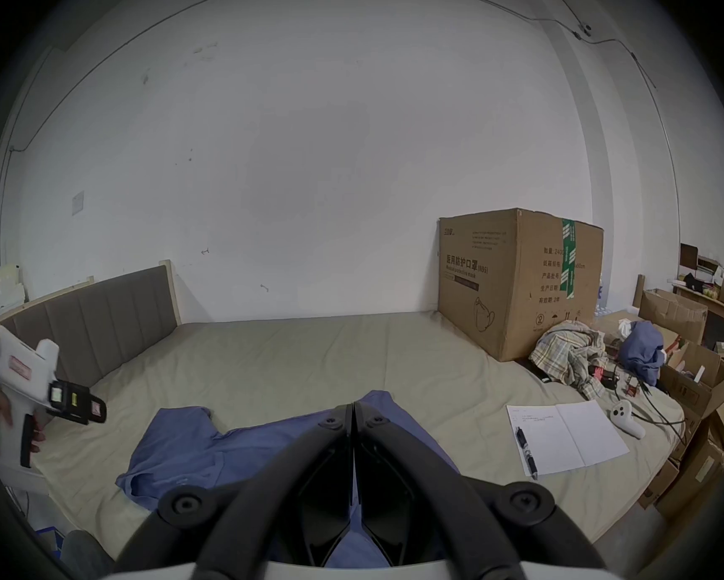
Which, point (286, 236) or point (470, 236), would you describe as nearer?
point (470, 236)

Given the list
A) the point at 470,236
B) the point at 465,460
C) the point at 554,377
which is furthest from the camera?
the point at 470,236

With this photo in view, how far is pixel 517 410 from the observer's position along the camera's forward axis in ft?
1.467

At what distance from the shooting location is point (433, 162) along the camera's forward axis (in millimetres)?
1092

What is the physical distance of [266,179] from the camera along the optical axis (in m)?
1.055

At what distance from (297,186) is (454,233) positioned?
0.780 meters

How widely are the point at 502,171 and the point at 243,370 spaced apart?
1.565 m

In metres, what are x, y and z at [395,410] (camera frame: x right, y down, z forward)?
(0.079, 0.277, 0.503)

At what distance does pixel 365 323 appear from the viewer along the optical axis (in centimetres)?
108.8

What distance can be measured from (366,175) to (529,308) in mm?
918

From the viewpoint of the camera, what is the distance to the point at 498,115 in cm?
101.5

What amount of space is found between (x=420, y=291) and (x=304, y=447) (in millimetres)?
1229

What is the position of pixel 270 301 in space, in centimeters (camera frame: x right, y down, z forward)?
(-47.8, 5.9, 119.1)

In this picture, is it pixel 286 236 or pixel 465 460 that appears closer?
pixel 465 460

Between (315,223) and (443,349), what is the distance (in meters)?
0.813

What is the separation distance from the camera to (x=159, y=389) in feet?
1.683

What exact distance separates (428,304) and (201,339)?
1.155 m

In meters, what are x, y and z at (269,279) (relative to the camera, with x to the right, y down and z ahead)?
(-0.475, -0.055, 1.167)

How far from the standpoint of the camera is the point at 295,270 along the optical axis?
117.0cm

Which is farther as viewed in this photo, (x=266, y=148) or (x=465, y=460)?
(x=266, y=148)

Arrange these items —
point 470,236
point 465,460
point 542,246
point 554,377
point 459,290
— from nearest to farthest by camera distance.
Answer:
point 465,460 → point 554,377 → point 542,246 → point 470,236 → point 459,290

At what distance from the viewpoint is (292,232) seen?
112.7 centimetres

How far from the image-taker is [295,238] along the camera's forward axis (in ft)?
3.723
